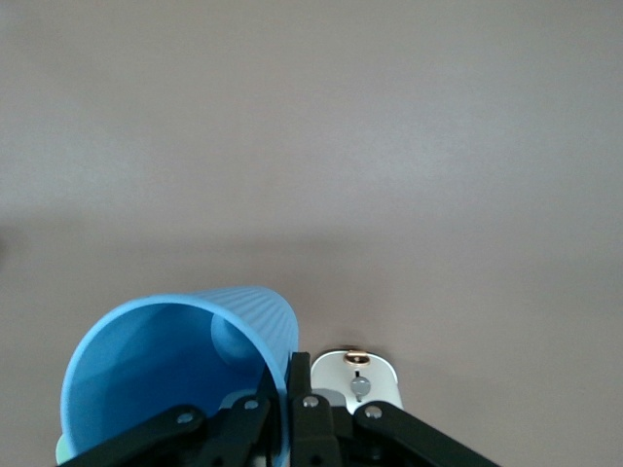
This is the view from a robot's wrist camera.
[request] Which of the surface at (411, 145) or the cup at (175, 375) is the shorter distance from the camera?
[reply] the cup at (175, 375)
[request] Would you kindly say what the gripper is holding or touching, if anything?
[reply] The gripper appears to be holding the blue cup by its side.
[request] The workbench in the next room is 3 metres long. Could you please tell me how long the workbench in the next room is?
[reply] The workbench in the next room is 3 metres long.
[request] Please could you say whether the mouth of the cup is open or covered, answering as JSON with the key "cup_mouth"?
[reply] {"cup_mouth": "open"}
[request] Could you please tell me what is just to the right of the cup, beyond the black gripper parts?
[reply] A white rounded piece with a copper-coloured part at its top is to the right of the cup.
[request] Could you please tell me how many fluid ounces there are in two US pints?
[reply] There are 32 US fluid ounces in two US pints.
